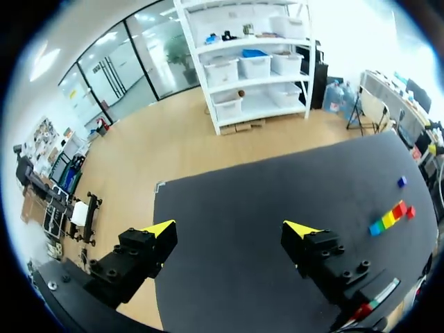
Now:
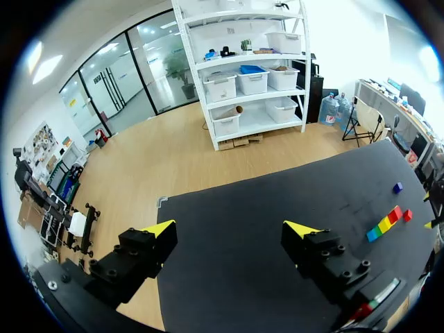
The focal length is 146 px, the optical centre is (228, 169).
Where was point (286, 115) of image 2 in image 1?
[290, 101]
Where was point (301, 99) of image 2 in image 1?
[305, 85]
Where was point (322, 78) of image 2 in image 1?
[326, 65]
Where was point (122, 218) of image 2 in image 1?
[123, 206]
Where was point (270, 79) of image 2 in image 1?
[273, 63]
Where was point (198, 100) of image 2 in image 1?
[199, 85]
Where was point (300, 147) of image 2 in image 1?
[303, 133]
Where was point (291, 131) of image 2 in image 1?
[295, 117]
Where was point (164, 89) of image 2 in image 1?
[166, 74]
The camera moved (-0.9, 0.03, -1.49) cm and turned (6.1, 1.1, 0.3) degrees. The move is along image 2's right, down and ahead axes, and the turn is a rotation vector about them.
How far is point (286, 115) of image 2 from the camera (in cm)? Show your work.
Match in image 1: (290, 101)
Lens distortion: too large to triangulate
Estimated depth: about 149.2 cm
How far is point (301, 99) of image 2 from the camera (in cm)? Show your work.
Match in image 1: (305, 85)
Lens distortion: too large to triangulate
Estimated depth: about 144.7 cm
